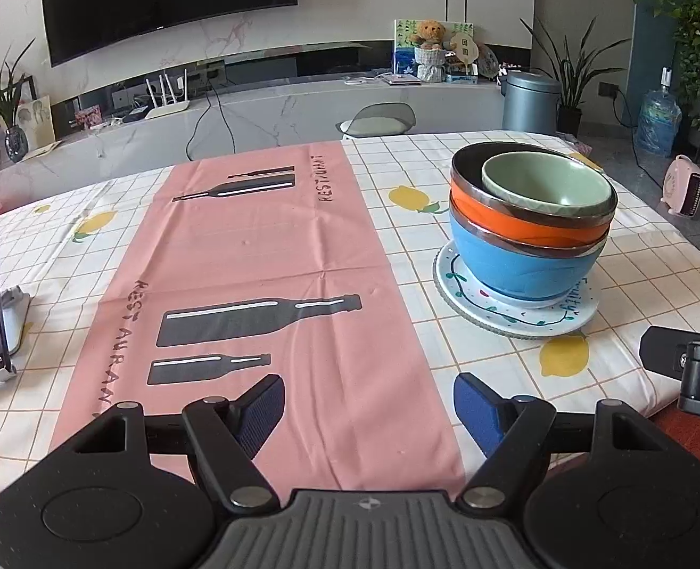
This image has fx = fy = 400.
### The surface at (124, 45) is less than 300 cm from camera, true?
yes

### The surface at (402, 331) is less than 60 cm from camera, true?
yes

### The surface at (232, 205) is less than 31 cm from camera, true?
no

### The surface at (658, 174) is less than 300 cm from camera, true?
yes

